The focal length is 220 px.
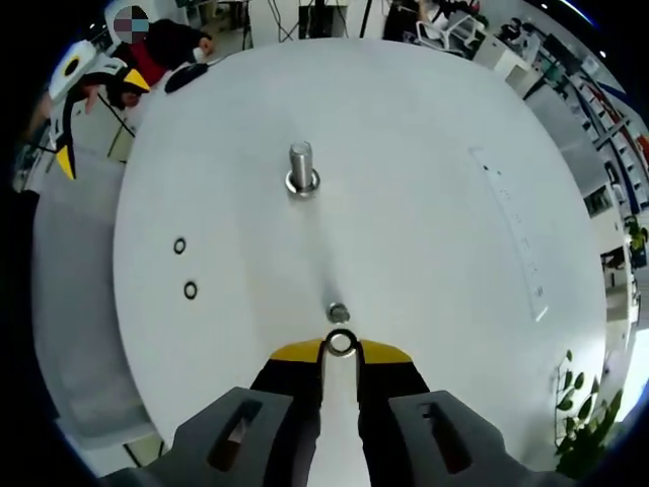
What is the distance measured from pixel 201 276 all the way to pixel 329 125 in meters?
0.242

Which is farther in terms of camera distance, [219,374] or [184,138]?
[184,138]

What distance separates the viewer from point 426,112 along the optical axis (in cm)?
28.6

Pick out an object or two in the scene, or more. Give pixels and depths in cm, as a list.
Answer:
- white power strip [512, 227]: 24.1 cm
- large upright bolt [302, 167]: 17.7 cm
- small upright bolt [338, 312]: 19.2 cm
- small washer [342, 344]: 11.8 cm

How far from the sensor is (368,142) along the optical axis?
25.2 centimetres

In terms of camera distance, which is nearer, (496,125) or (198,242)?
(198,242)

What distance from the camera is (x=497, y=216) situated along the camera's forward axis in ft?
0.794

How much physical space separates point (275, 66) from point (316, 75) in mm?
98

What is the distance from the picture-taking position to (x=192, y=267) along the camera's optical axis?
0.638ft

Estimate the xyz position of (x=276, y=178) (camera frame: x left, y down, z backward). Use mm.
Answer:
(63, -79, -228)

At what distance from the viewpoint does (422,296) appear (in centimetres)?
20.5

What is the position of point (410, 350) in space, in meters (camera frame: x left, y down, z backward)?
(-0.078, 0.103, -0.189)

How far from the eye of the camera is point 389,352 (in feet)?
0.296

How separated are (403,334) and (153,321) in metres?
0.276

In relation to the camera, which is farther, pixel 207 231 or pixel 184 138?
pixel 184 138

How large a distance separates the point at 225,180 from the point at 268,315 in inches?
6.34

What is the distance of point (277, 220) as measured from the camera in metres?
0.215

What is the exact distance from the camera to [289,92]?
0.273m
